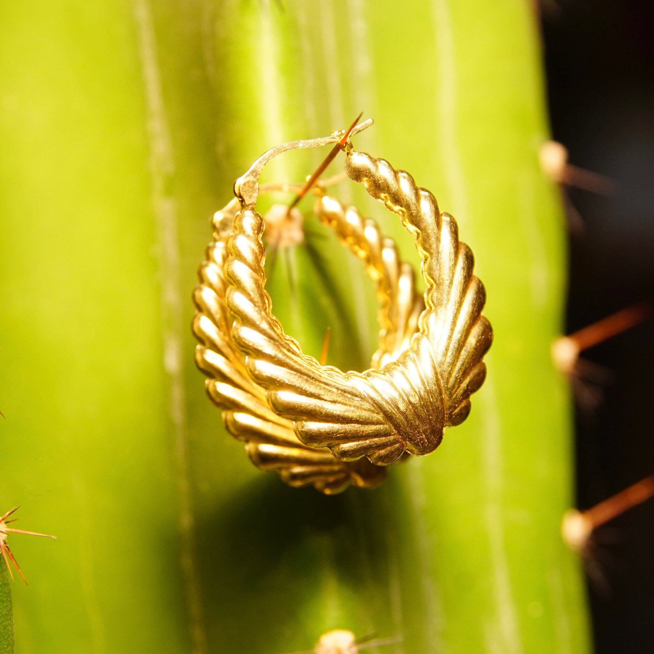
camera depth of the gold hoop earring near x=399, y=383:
8.6 centimeters
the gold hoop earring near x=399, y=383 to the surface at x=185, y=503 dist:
3.0 centimeters
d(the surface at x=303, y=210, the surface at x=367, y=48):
2.2 centimeters
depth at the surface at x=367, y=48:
11.3 centimeters
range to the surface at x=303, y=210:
10.6 centimeters
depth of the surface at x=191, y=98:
10.5 centimeters
